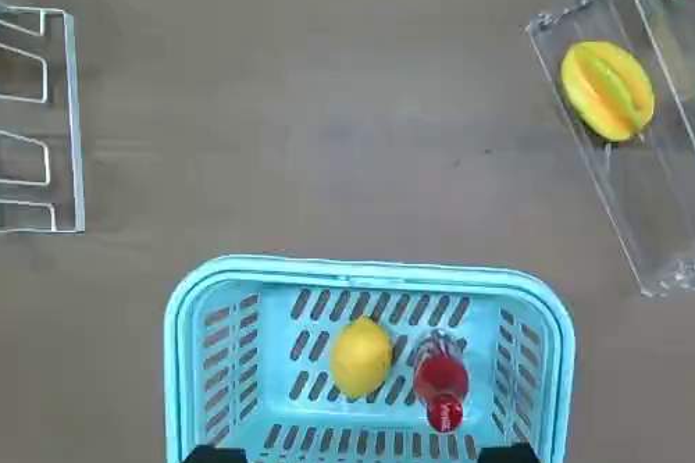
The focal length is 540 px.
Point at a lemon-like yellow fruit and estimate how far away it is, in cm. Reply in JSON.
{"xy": [360, 353], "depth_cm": 54.7}
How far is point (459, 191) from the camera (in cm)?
57.6
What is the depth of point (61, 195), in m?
0.586
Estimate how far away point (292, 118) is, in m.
0.568
